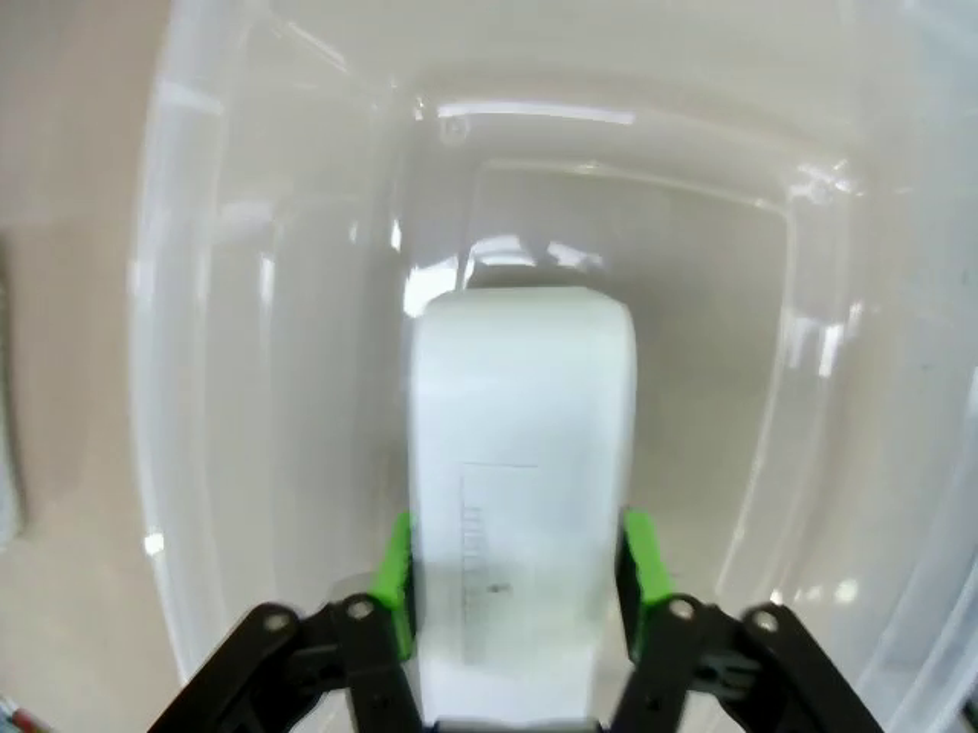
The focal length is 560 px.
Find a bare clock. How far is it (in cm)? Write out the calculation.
Pixel: (518, 460)
Endpoints: (410, 506), (619, 506)
Span in the image = 619 - 410 = 209 px
Actual span ≈ 4.9 cm
Distance = focal length · actual span / span in the image = 560 · 4.9 / 209 = 13.1 cm
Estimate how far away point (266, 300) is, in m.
0.19
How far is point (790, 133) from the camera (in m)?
0.16
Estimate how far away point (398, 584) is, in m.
0.11
